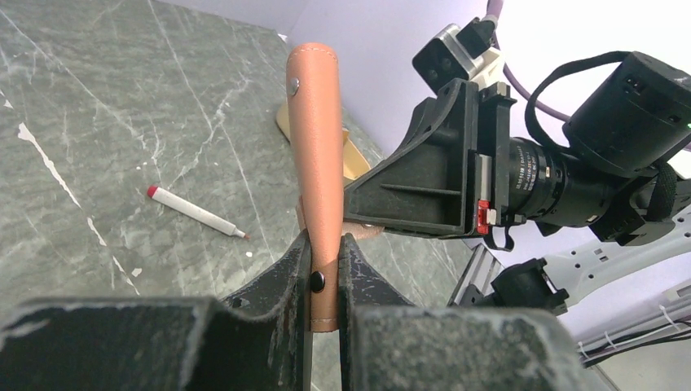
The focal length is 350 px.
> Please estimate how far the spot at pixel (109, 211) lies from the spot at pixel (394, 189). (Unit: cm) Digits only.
26.4
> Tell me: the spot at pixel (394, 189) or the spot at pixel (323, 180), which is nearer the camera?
spot at pixel (323, 180)
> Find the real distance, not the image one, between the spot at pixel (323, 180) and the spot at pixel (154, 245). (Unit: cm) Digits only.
26.6
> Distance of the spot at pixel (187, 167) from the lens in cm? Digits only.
40.6
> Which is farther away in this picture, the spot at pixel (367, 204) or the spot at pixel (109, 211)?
spot at pixel (109, 211)
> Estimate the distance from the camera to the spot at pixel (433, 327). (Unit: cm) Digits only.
3.3
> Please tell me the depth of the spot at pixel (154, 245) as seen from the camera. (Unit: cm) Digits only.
32.1
